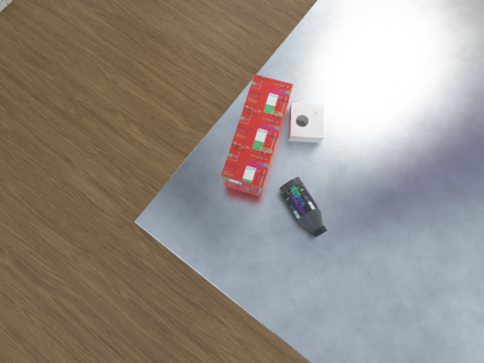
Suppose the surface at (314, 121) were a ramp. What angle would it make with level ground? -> 0 deg
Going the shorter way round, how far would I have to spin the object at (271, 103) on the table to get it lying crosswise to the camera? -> 73 deg
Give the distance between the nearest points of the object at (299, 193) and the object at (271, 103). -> 3 centimeters
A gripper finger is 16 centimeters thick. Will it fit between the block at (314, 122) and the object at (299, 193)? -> No
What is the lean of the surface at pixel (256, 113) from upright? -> 90 deg
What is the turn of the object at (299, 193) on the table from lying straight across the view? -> 60 deg
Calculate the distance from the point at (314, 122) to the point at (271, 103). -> 13 centimeters
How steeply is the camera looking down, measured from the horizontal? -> 76 deg
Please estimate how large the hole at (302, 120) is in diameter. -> 3 centimeters
